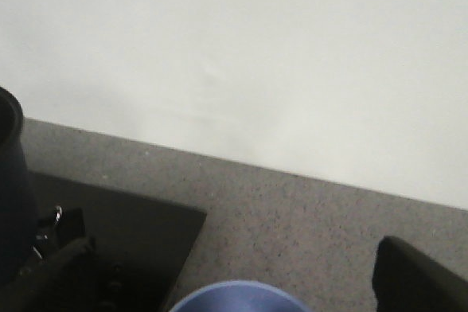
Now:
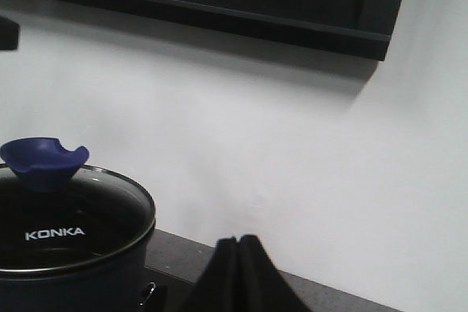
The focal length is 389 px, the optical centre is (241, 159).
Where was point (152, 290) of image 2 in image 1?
[58, 216]
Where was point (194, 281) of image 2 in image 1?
[137, 191]
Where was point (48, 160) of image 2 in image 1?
out of view
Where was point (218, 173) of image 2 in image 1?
[153, 52]
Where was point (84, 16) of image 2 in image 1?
out of view
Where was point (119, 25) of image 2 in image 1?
out of view
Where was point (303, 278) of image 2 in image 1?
[275, 170]
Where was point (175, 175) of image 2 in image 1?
[100, 62]
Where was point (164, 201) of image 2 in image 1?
[95, 97]
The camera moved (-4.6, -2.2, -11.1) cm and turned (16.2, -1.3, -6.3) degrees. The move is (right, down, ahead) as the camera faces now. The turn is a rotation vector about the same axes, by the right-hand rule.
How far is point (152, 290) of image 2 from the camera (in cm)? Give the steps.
Match in image 1: (58, 216)
Lens distortion: small
Corrected for the turn = (58, 216) rotated by (-16.2, 1.3, 6.3) degrees = (43, 313)
Parallax in x = 43 - 152 = -109 px
Pixels from centre = 43 - 241 = -198 px
Depth = (focal length · move right - pixels from centre · move ahead) / parallax = (389 · (-4.6) - (-198) · (-11.1)) / (-109) = (-1789.4 - 2197.8) / (-109) = -3987.2 / (-109) = 36.6 cm
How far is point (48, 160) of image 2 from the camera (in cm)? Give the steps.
Match in image 1: out of view, so can't triangulate
Estimated depth ≈ 31.3 cm
